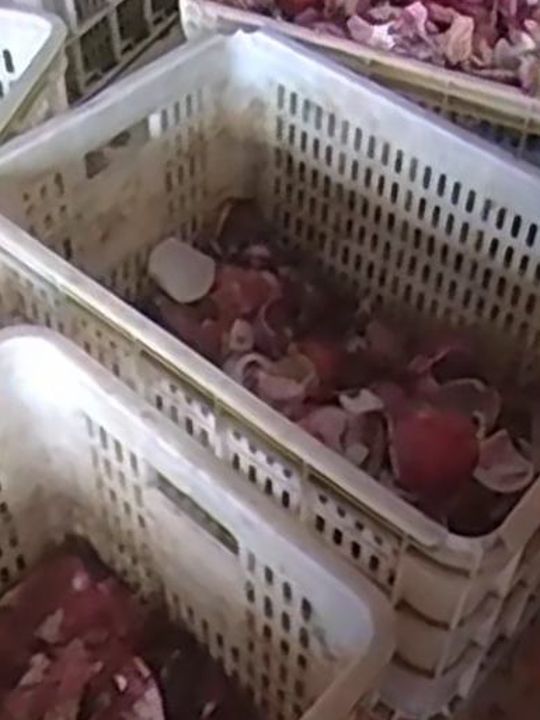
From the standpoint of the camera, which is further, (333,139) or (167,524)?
(333,139)

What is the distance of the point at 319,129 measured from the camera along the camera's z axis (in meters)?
1.015

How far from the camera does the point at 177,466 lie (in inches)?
27.59

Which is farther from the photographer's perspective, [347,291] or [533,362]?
[347,291]

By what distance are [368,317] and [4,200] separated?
0.379 meters

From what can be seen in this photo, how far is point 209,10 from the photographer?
1038 mm

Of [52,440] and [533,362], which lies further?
[533,362]

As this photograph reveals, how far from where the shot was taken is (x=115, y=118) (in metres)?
0.908

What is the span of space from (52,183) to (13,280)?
103 millimetres

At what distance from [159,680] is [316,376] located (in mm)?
330

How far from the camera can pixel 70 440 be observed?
32.41 inches

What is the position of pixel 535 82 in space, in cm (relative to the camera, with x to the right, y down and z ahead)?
(24.2, -25.3, 94.4)

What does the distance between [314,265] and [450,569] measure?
52.2cm

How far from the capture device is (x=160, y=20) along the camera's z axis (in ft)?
4.726

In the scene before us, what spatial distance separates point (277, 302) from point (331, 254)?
3.00 inches

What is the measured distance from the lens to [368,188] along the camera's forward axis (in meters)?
1.017

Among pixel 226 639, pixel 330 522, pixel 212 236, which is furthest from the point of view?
pixel 212 236

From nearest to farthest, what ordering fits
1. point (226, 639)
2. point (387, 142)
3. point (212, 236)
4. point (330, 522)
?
point (330, 522)
point (226, 639)
point (387, 142)
point (212, 236)

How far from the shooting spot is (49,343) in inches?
29.19

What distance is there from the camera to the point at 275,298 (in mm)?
1106

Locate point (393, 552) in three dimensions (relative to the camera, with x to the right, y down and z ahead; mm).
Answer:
(82, 127, 709)

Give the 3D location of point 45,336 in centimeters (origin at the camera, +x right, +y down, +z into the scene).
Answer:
(-15.3, -1.7, 74.2)

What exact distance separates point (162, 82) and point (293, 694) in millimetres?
549
